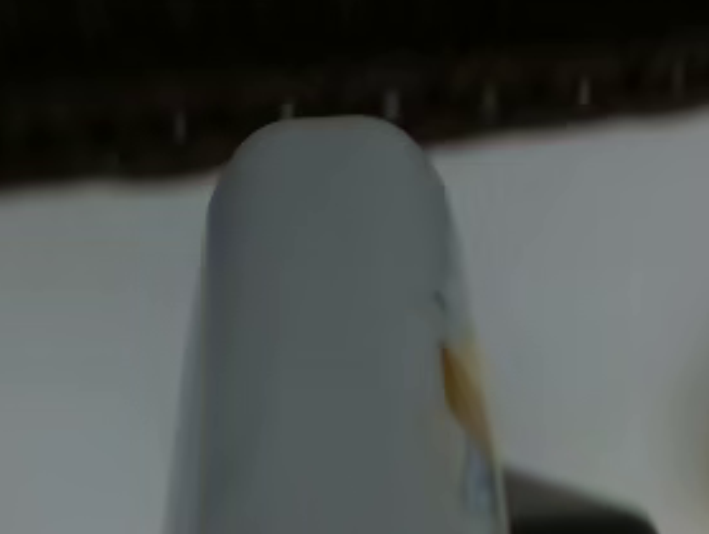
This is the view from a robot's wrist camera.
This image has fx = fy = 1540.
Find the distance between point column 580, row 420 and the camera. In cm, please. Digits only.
40.9
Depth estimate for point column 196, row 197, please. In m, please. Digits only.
0.371
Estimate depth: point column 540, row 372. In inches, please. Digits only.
15.9
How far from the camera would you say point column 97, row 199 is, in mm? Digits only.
363
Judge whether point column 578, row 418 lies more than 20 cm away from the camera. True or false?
true
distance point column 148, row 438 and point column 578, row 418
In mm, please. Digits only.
115
